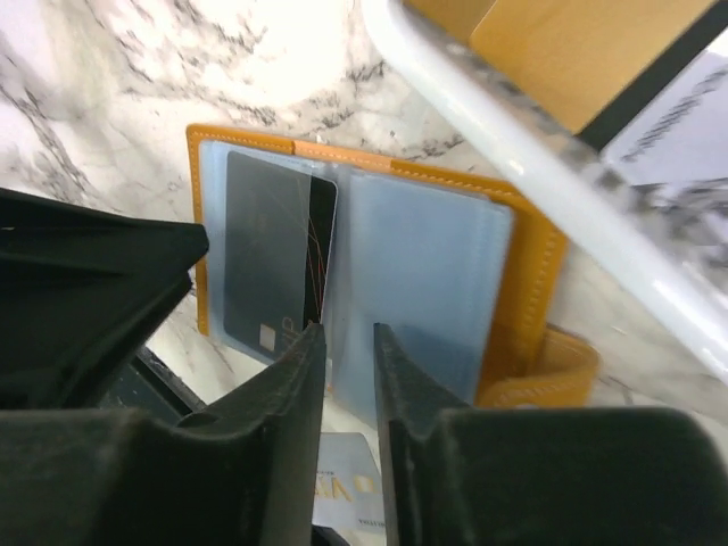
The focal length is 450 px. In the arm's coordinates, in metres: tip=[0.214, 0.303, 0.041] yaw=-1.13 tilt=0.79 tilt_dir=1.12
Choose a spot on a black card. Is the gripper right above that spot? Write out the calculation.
Black card: pixel (279, 207)
Spot straight below the gripper: (372, 319)
Gap right in the image ≈ -0.039 m
Gap up in the image ≈ 0.038 m
Image right, in the arm's axes = (cos(yaw), sin(yaw)) = (cos(-1.13), sin(-1.13)) = (0.427, -0.904)
Image up, in the arm's axes = (-sin(yaw), cos(yaw)) = (0.904, 0.427)
Move = gap right × image right + gap up × image up = -0.039 × (0.427, -0.904) + 0.038 × (0.904, 0.427) = (0.018, 0.051) m
Target = tip + move = (0.214, 0.303) + (0.018, 0.051) = (0.232, 0.354) m
Length of the move = √(0.018² + 0.051²) = 0.054 m
Lined up (within 0.02 m)? 0.054 ≥ 0.02, so no
